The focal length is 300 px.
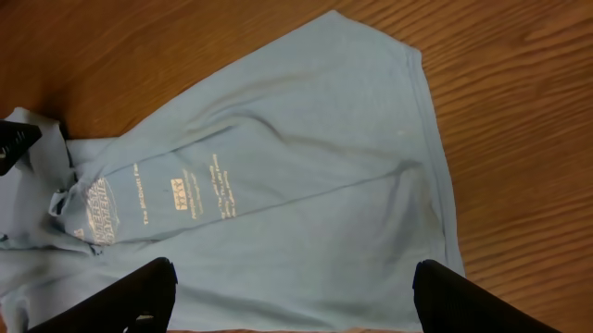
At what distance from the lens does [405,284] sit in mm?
326

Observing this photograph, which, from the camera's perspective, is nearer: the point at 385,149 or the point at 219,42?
the point at 385,149

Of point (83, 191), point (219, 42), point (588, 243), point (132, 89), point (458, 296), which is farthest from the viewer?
point (83, 191)

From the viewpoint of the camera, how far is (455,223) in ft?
1.019

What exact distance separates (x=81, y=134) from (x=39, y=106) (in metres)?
0.088

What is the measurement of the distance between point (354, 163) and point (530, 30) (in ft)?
0.690

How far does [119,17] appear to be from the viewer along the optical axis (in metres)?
0.401

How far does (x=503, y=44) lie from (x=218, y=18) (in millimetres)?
314

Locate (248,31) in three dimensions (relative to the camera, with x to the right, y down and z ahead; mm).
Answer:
(-54, -159, 358)

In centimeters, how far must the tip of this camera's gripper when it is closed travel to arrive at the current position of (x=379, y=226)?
25.6

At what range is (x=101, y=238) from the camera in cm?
42.7

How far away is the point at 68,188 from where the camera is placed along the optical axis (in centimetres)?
43.7

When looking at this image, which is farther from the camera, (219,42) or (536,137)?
(219,42)

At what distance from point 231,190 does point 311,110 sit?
13.8cm

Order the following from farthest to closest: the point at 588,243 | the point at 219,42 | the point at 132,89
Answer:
the point at 132,89 → the point at 219,42 → the point at 588,243

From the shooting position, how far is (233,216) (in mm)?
373

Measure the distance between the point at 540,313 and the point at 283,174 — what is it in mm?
296

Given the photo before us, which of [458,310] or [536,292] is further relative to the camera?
[536,292]

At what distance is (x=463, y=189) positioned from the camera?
1.009ft

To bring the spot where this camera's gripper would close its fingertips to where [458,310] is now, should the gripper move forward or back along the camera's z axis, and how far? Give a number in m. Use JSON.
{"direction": "back", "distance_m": 0.024}

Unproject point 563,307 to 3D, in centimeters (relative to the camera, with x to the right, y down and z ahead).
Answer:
(26.3, 13.9, 29.1)

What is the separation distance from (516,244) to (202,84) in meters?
0.390

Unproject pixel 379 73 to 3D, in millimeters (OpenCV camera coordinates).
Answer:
(92, -99, 322)

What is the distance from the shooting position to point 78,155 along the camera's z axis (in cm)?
43.0

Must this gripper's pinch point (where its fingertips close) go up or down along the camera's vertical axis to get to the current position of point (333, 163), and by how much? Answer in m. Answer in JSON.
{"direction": "up", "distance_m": 0.037}

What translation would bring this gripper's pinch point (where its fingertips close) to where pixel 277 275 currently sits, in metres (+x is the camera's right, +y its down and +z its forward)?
(-0.019, 0.098, 0.267)

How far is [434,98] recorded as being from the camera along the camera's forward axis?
1.017 feet
